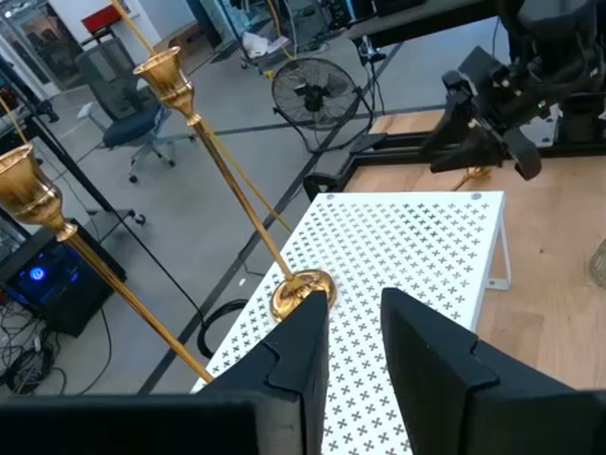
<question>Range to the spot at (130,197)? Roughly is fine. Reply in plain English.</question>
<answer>The camera is 3.4 m from the spot at (130,197).</answer>
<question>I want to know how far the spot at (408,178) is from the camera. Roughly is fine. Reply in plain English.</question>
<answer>I'd say 0.7 m.</answer>
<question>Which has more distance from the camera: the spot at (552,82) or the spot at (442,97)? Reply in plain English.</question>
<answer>That would be the spot at (442,97).</answer>
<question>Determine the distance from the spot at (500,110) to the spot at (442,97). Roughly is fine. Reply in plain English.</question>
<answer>roughly 2.5 m</answer>
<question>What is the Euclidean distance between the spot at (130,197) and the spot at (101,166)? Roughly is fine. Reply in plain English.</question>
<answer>Looks like 1.0 m.</answer>
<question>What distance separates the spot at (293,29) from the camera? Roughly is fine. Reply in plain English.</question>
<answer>4.4 m from the camera.</answer>
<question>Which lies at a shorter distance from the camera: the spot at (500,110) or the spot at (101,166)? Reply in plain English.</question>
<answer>It looks like the spot at (500,110) is nearer.</answer>
